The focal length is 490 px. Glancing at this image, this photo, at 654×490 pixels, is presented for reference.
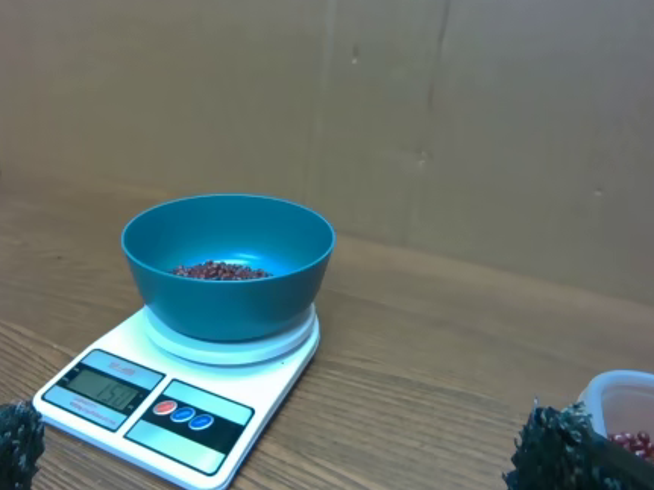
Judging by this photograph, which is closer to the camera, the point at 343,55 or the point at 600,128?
the point at 600,128

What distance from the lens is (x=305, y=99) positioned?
0.637 metres

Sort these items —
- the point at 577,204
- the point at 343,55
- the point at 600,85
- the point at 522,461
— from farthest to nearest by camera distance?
the point at 343,55
the point at 577,204
the point at 600,85
the point at 522,461

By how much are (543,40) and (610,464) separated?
21.32 inches

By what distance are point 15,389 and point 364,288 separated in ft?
1.108

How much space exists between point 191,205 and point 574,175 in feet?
1.338

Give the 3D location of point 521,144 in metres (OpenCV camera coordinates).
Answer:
(0.213, -0.111, 0.565)

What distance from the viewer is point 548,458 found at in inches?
3.57

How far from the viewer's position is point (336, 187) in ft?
2.171

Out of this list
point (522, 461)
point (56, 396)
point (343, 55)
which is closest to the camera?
point (522, 461)

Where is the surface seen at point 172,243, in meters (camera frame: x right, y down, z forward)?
(-0.140, -0.001, 0.434)

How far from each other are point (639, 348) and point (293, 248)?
0.338m

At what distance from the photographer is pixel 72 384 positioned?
0.330 m

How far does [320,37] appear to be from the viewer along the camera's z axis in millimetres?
606

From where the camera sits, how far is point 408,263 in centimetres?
60.9

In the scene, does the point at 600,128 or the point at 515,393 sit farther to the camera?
the point at 600,128

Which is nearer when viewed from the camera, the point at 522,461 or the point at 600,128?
the point at 522,461

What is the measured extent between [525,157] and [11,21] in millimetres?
825

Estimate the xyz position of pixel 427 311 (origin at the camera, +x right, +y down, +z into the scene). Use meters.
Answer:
(0.099, 0.067, 0.506)

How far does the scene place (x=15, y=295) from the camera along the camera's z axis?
455 mm

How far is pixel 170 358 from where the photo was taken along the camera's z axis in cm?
35.8

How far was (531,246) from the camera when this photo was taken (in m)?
0.596

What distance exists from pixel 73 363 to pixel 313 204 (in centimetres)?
40.1
